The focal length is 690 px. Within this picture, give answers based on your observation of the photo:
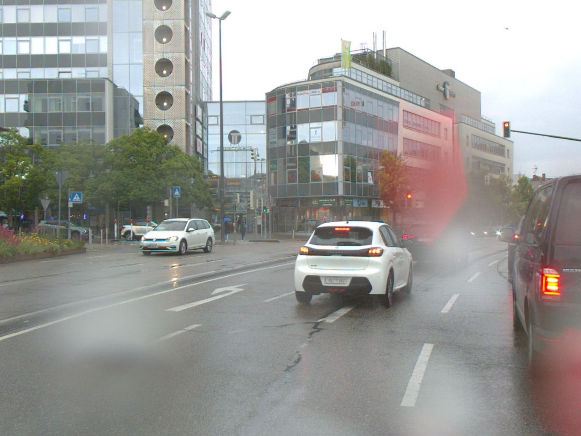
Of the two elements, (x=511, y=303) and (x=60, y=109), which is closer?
(x=511, y=303)

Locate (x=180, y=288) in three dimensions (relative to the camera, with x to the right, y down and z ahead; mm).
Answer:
(-2370, 1459, 14873)

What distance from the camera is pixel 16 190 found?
66705 mm

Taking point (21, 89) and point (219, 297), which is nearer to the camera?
point (219, 297)

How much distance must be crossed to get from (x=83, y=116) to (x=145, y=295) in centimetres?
6706

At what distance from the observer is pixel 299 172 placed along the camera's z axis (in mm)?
78036

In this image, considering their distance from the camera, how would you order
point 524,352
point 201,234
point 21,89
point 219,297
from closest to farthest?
point 524,352
point 219,297
point 201,234
point 21,89

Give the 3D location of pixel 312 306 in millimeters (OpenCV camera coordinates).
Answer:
(378, 1445, 11890)

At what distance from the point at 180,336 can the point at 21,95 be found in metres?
74.3

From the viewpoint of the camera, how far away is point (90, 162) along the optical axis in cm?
6929

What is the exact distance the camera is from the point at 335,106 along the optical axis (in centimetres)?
7557

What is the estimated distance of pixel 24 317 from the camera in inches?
413

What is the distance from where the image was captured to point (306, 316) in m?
10.9

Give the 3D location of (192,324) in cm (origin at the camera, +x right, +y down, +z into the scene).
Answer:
(-141, 145, 985)

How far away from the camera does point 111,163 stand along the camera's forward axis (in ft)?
241

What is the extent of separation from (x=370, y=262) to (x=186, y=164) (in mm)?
58390

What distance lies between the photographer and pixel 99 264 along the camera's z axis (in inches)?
852

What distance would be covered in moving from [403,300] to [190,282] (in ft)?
18.5

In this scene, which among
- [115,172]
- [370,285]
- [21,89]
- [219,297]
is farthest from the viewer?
[21,89]

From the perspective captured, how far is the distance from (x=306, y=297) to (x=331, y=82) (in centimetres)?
6545

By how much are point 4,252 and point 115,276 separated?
6.03 metres

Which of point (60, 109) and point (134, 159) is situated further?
point (60, 109)

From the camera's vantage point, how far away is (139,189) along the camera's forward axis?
2590 inches
